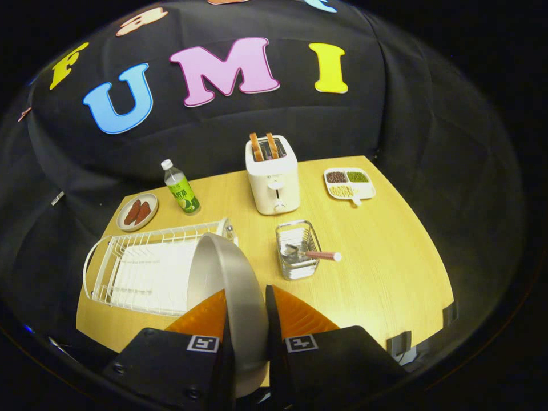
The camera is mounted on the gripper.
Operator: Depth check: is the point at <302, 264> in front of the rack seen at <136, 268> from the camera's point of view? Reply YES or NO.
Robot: YES
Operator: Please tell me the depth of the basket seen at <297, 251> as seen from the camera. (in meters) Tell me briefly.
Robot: The z-distance from the camera to the basket seen at <297, 251> is 0.395 m.
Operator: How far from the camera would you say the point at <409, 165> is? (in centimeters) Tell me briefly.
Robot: The estimated depth of the point at <409, 165> from the camera is 73.6 cm.
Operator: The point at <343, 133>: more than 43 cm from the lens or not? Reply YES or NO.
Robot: YES
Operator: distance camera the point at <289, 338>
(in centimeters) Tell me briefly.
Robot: Looking through the camera, the point at <289, 338> is about 6.4 cm away.
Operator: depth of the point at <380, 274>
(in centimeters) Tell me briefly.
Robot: The z-distance from the camera to the point at <380, 274> is 34.9 cm.
